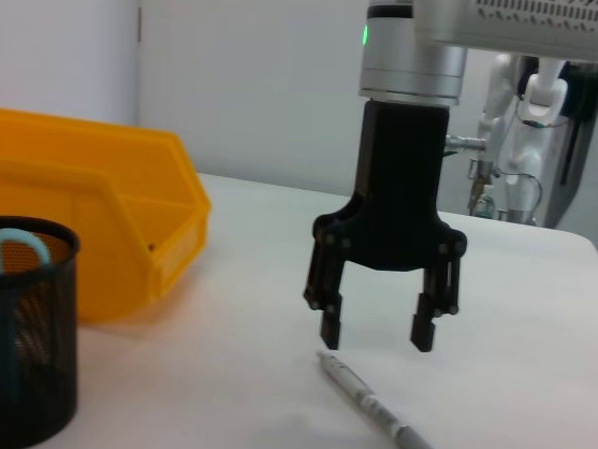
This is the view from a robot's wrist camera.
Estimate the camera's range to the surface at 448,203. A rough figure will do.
271 centimeters.

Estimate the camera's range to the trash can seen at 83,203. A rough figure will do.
43 centimeters.

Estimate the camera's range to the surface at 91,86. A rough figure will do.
77 centimeters.

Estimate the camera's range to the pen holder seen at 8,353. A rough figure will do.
32 centimeters.

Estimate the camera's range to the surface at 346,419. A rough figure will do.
40 centimeters.

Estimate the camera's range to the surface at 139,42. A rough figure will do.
86 centimeters.

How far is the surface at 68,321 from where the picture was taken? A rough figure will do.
35 centimeters.

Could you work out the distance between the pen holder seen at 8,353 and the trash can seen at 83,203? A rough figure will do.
13 centimeters.

